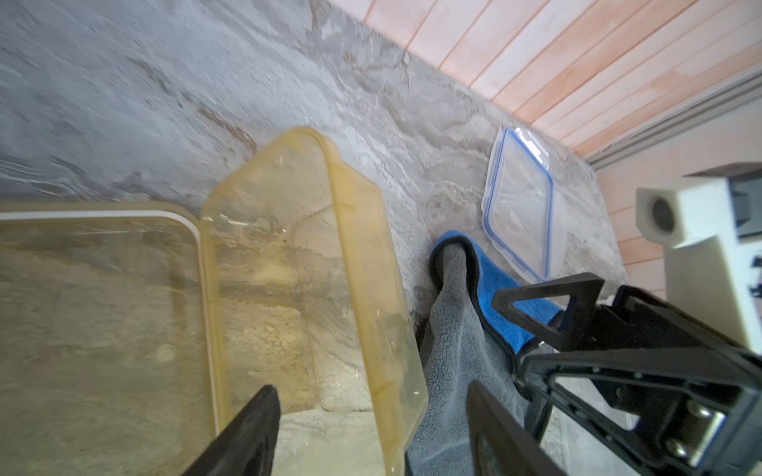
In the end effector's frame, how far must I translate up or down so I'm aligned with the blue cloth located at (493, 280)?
Down 6.9 cm.
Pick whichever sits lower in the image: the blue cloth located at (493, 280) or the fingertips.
The fingertips.
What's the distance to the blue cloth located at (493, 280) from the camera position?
27.7 cm.
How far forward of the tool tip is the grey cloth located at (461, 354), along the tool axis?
11.2 cm.
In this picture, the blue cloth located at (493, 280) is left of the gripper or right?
Right.
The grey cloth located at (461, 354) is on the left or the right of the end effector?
Right.
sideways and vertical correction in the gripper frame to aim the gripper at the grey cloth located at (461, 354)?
Right 7.9 cm / down 10.6 cm.
